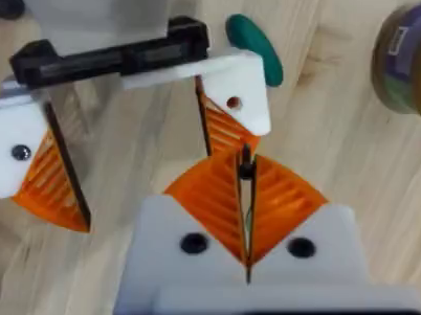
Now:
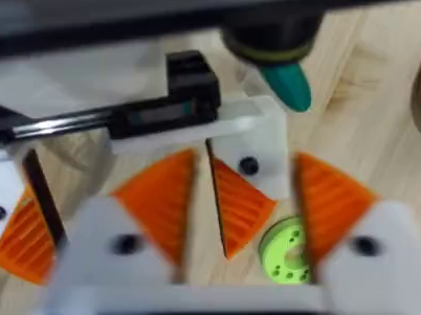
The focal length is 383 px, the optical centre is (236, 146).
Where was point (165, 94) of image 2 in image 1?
[165, 36]
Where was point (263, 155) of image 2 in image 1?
[247, 96]
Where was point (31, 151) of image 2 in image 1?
[49, 102]
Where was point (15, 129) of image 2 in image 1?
[42, 68]
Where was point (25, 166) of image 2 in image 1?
[46, 111]
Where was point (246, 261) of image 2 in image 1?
hidden
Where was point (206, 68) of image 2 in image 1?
[196, 21]
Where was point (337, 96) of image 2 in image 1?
[306, 72]
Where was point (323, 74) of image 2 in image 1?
[292, 52]
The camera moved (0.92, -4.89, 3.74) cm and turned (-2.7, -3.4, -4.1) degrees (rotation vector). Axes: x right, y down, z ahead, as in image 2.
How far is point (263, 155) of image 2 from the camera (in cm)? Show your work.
Match in image 1: (247, 96)
Lens distortion: small
With the camera's turn undone = (247, 96) rotated by (2.7, 3.4, 4.1) degrees = (274, 79)
Shift in y = 79 - 155 = -76 px
Pixels from centre = 79 - 146 = -67 px
Depth = (focal length * move down - pixels from centre * move ahead) / shift = (383 * (-4.89) - (-67) * 3.74) / (-76) = (-1872.87 - (-250.58)) / (-76) = -1622.29 / (-76) = 21.3 cm
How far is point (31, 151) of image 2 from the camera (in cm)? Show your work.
Match in image 1: (49, 102)
Lens distortion: small
With the camera's turn undone = (49, 102) rotated by (2.7, 3.4, 4.1) degrees = (79, 73)
Shift in y = 73 - 151 = -78 px
Pixels from centre = 73 - 146 = -73 px
Depth = (focal length * move down - pixels from centre * move ahead) / shift = (383 * (-4.89) - (-73) * 3.74) / (-78) = (-1872.87 - (-273.02)) / (-78) = -1599.85 / (-78) = 20.5 cm
